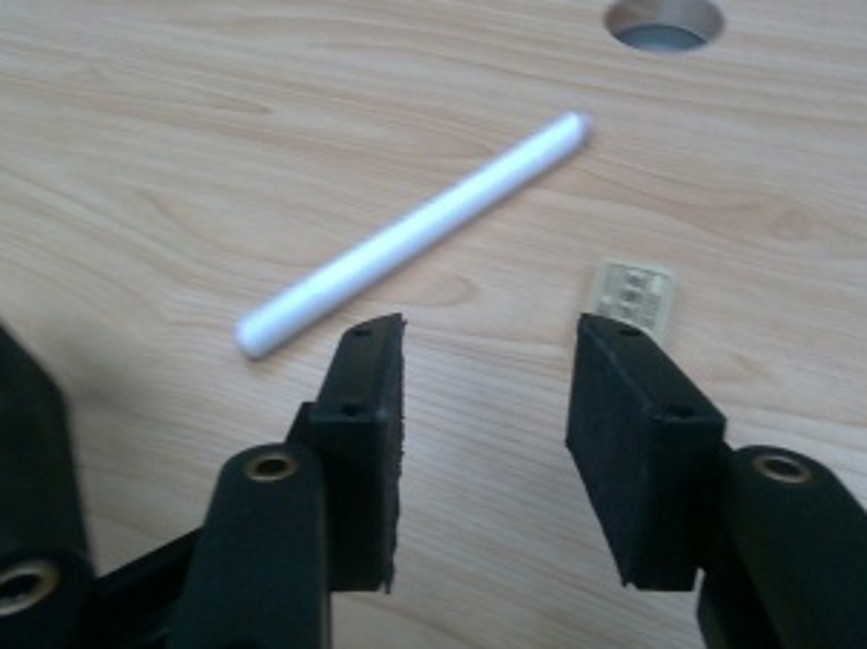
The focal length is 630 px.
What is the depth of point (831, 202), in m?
0.205
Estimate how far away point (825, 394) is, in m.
0.169
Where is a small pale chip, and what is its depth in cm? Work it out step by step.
Location: (635, 294)
Edges: (593, 278), (670, 310)
Size in pixels = √((670 − 593)² + (310 − 278)²) = 83 px
Physical size ≈ 2.3 cm
Depth = focal length × physical size ÷ size in pixels = 630 × 2.3 ÷ 83 = 17.5 cm
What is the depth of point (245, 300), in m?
0.207
